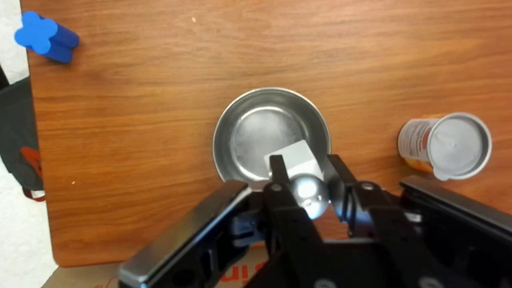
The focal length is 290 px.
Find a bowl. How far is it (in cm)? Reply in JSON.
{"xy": [259, 130], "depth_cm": 33.3}
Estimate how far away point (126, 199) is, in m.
0.34
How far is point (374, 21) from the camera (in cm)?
33.9
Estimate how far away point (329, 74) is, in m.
0.34
